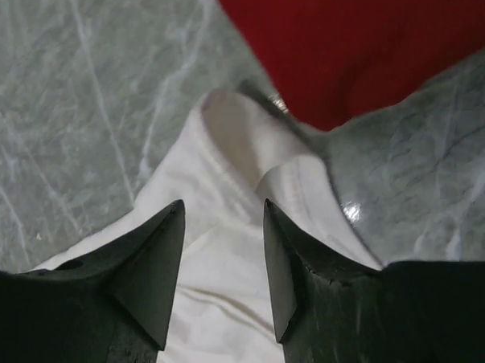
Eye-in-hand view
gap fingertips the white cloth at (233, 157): 4 centimetres
